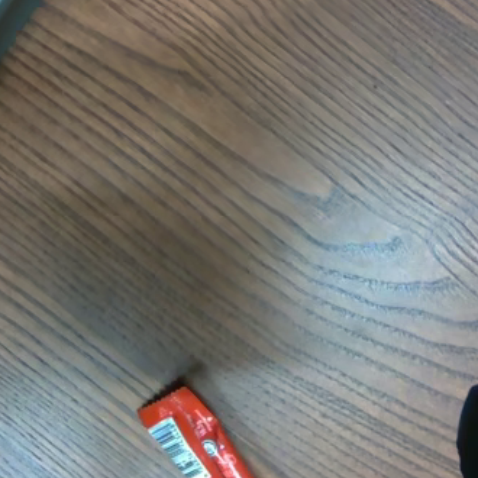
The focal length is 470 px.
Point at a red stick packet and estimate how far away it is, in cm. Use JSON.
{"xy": [183, 426], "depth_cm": 21.8}
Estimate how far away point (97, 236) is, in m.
0.223
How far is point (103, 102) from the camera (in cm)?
21.7
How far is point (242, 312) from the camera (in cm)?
22.3
